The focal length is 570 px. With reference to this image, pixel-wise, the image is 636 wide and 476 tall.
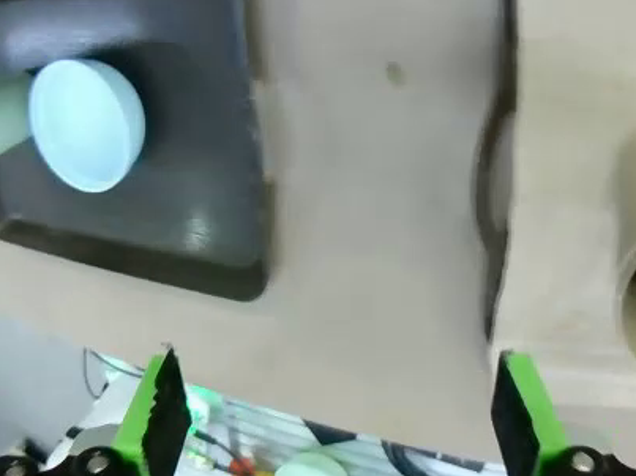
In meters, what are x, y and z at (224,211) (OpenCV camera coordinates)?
(-0.079, -0.022, 0.484)

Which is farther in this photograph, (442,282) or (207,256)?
(207,256)

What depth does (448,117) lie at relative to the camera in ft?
1.231

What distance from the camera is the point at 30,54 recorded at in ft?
1.611

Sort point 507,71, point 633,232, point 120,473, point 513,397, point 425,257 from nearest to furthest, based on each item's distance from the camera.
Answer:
point 120,473
point 513,397
point 633,232
point 507,71
point 425,257

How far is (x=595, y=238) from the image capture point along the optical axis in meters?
0.363

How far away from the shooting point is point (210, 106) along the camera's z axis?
17.33 inches

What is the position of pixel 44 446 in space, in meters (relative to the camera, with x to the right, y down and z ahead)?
(-1.657, 1.289, 3.071)

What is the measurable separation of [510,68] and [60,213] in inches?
18.56

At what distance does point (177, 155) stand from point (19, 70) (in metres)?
0.208

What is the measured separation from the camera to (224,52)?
41.4cm

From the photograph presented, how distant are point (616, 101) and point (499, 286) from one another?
6.38 inches

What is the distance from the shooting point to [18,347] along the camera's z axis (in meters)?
2.598

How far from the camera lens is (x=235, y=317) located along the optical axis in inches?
21.40

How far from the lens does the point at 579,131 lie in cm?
33.5

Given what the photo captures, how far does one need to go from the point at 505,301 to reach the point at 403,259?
0.286 feet

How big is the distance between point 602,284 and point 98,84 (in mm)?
405

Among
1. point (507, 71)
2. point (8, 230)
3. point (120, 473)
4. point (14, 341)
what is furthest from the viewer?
point (14, 341)

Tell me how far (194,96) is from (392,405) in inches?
12.86

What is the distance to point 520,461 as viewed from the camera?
0.111 meters

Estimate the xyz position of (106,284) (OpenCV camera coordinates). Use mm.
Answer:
(-233, 53, 605)

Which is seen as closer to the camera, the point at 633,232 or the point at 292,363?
the point at 633,232

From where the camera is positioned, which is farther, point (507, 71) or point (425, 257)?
point (425, 257)
